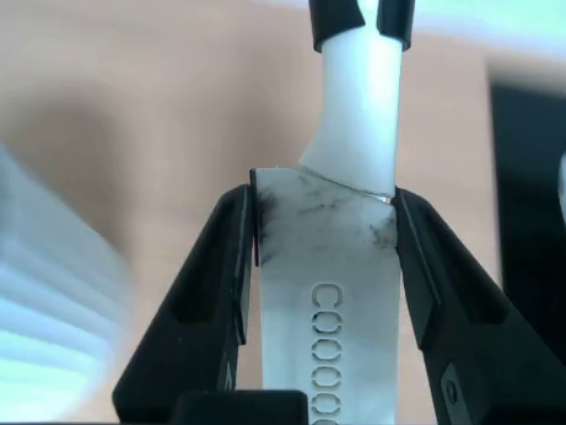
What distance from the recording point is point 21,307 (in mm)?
216

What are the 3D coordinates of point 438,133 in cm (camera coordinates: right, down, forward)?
(19.8, -10.1, 49.6)

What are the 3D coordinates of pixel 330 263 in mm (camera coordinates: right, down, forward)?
(16, 17, 129)

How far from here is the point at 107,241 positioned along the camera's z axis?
1.309 feet

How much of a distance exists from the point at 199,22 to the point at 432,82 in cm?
33.9

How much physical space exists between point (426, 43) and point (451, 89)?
2.88 inches

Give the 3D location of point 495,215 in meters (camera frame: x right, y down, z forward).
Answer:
(0.242, 0.003, 0.442)

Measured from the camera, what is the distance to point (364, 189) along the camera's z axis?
0.13 m

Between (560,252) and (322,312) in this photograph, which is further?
(560,252)

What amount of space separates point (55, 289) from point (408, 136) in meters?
0.41

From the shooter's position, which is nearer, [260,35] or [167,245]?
[167,245]

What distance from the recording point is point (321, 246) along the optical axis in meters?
0.13

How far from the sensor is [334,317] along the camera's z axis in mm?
133

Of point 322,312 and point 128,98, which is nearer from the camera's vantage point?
point 322,312

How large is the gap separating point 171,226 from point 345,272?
31.3cm

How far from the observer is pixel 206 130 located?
1.547 feet

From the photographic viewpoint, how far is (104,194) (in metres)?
0.42

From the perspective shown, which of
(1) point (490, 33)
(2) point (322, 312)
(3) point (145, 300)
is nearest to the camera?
(2) point (322, 312)

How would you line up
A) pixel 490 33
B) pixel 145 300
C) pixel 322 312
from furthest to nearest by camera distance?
pixel 490 33 → pixel 145 300 → pixel 322 312

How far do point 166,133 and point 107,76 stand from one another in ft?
0.41

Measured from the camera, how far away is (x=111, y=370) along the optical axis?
343 millimetres

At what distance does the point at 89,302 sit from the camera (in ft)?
0.97

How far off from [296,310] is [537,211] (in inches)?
16.85
